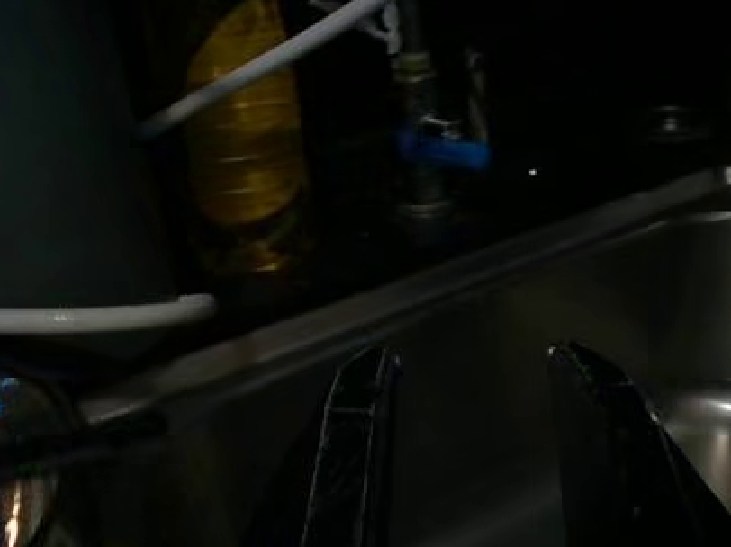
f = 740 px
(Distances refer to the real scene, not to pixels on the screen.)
Prompt: distance between the spot at (388, 279) and the spot at (240, 98)? Answer in a sentence.
Response: A string stretched from the spot at (388, 279) to the spot at (240, 98) would measure 14.0 cm.

Prompt: Estimate the camera's range to the spot at (81, 233). Answer in a sentence.
Response: The range from the camera to the spot at (81, 233) is 36.4 cm.

Prompt: Find the distance between the spot at (45, 272) and the camera. Answer in a sentence.
Response: From the viewpoint of this photo, the spot at (45, 272) is 36.1 cm away.

Prompt: Tell me how far into the scene the spot at (699, 216) sits, measured from the camera. Answer in a sentence.
Response: From the lens, the spot at (699, 216) is about 52.4 cm away.

Prompt: Which is the more distant of the spot at (272, 58) and the spot at (388, 279)? Answer in a sentence.
Response: When the spot at (272, 58) and the spot at (388, 279) are compared by camera distance, the farther is the spot at (388, 279).

Prompt: depth check: the spot at (240, 98) beyond the spot at (650, 189)? Return a boolean.
Response: false

Prompt: Please estimate how far the spot at (699, 216) lies from the spot at (81, 233). Answer in a sentence.
Response: Taking depth into account, the spot at (699, 216) and the spot at (81, 233) are 41.5 cm apart.

